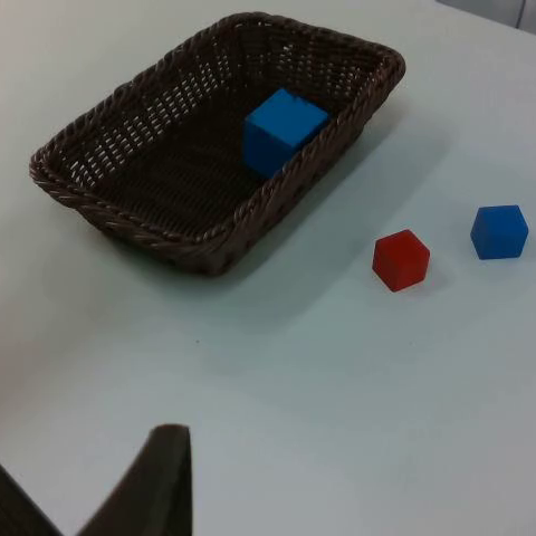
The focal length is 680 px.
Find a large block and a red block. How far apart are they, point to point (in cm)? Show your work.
Large block: pixel (285, 131), depth ≈ 53.4 cm
Red block: pixel (401, 258), depth ≈ 48.6 cm
Gap across the image ≈ 12.8 cm
Depth gap = 53.4 − 48.6 = 4.8 cm
Distance = √(gap across the image² + depth gap²) = √(12.8² + 4.8²) = 13.7 cm
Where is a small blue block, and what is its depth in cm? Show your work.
Pixel: (499, 231)
Edges: (498, 205), (501, 258)
Size in the image = √((501 − 498)² + (258 − 205)²) = 53 px
True size ≈ 3.9 cm
Depth = focal length × true size / size in the image = 680 × 3.9 / 53 = 50.0 cm
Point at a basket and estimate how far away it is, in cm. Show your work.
Pixel: (141, 168)
Edges: (106, 235), (325, 28)
Size in the image = √((325 − 106)² + (235 − 28)²) = 301 px
True size ≈ 27.7 cm
Depth = focal length × true size / size in the image = 680 × 27.7 / 301 = 62.6 cm
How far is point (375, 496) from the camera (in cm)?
40.0
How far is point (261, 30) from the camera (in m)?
0.651
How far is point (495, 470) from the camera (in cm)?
40.6
